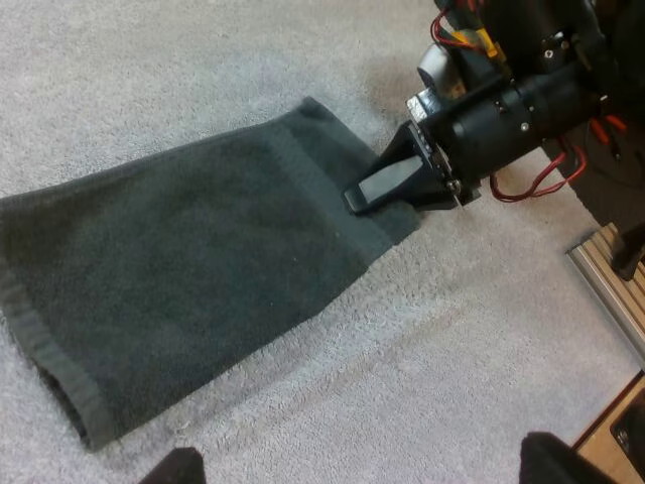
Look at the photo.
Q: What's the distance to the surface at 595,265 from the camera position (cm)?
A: 61.2cm
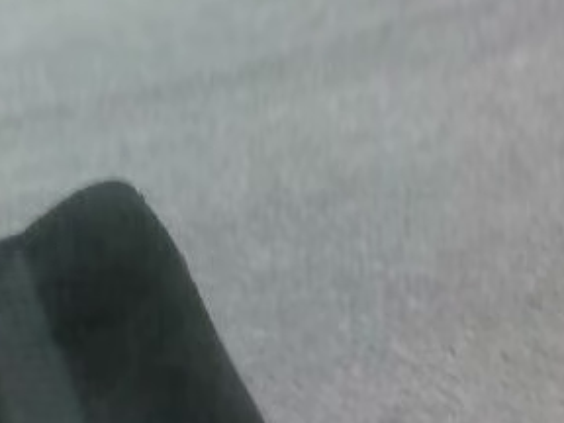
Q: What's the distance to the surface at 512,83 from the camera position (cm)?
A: 52.9cm
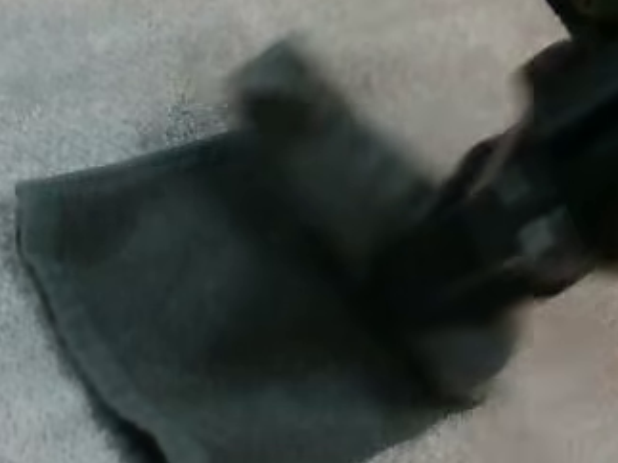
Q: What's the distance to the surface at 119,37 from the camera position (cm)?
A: 50.8cm
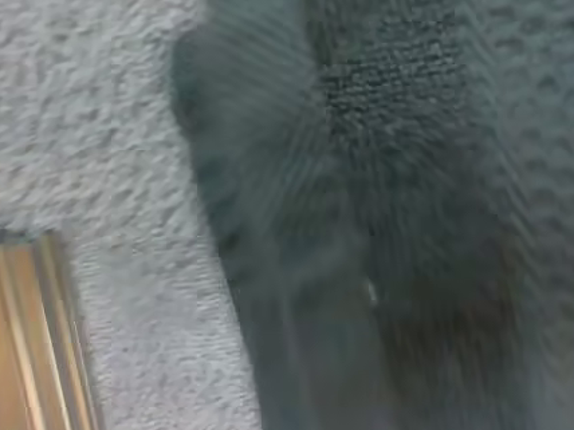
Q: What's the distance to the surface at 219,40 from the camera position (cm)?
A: 20.4cm
